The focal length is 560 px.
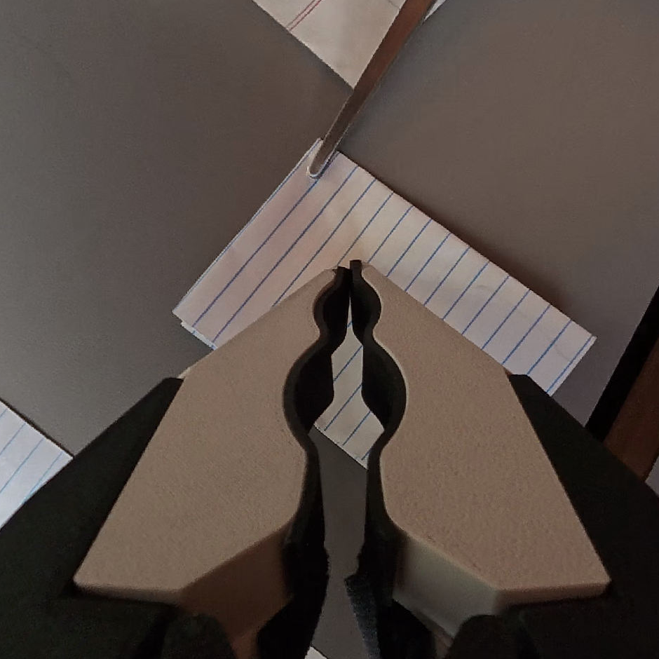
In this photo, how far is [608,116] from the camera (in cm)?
15.4

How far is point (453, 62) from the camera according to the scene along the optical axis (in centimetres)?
15.8

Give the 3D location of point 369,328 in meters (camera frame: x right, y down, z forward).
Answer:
(0.009, 0.000, 0.117)

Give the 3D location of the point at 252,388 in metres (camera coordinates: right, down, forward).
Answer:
(-0.013, 0.010, 0.095)

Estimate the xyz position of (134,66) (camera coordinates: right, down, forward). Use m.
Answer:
(-0.054, -0.075, 0.162)

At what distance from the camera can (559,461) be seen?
7.9 cm

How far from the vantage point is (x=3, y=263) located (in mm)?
161

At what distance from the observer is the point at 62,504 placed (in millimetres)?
76

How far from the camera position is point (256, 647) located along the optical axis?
0.149 metres

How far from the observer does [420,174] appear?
6.15 inches

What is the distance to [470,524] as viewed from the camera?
71 mm

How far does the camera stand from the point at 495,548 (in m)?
0.068
